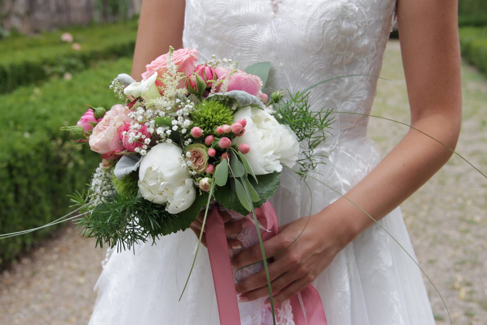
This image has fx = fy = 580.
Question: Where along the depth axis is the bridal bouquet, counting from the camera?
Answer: approx. 711mm

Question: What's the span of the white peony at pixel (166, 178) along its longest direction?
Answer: approx. 85mm

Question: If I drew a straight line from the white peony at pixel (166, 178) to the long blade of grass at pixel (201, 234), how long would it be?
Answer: approx. 88mm

